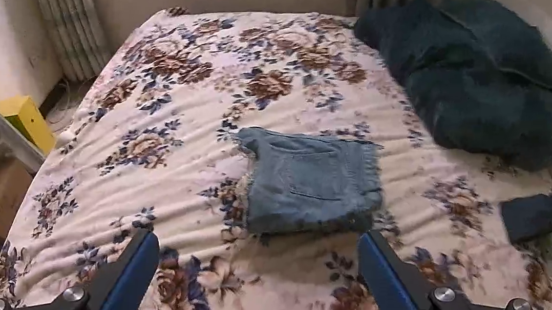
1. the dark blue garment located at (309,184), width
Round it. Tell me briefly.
Somewhere near 28 cm.
